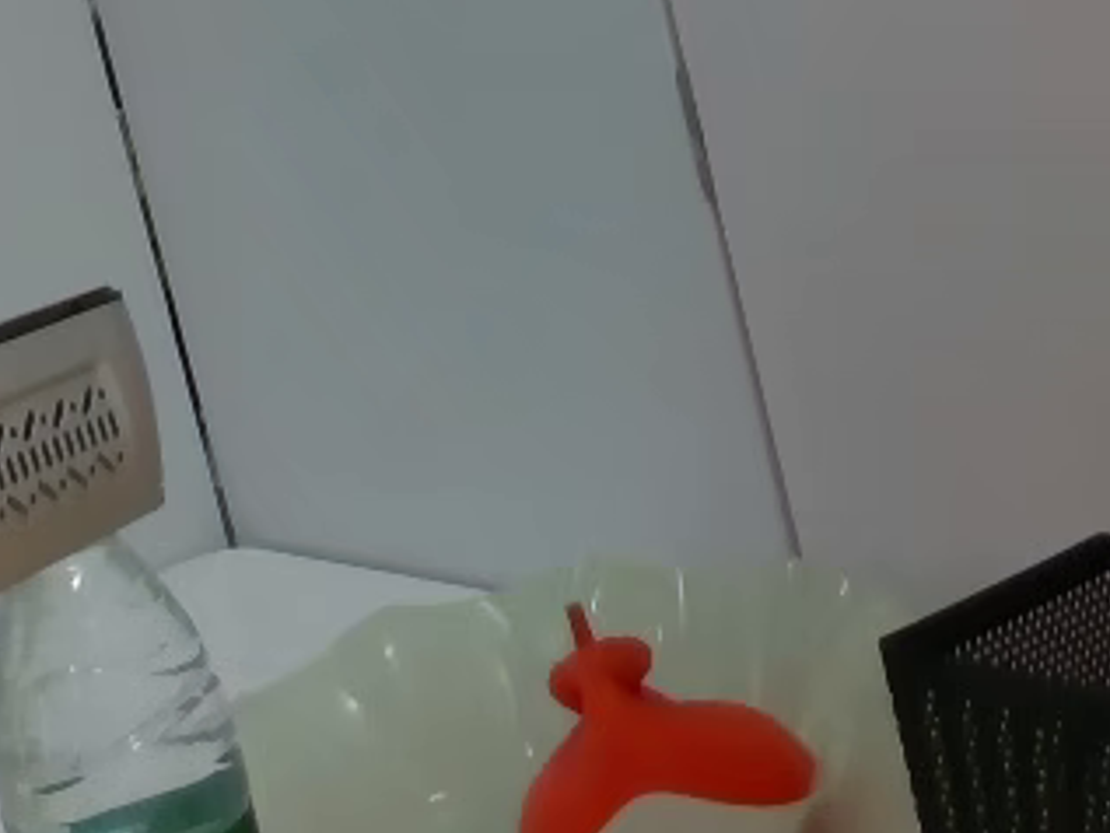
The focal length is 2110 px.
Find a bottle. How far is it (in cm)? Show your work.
Pixel: (138, 782)
Edge pixels: (2, 808), (240, 751)
Size in pixels = √((240 - 2)² + (808 - 751)²) = 245 px
Physical size ≈ 6.0 cm
Depth = focal length · physical size / size in pixels = 2110 · 6.0 / 245 = 51.7 cm
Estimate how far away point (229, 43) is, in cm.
97.4
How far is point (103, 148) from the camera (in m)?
1.068
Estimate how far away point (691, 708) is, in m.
0.581
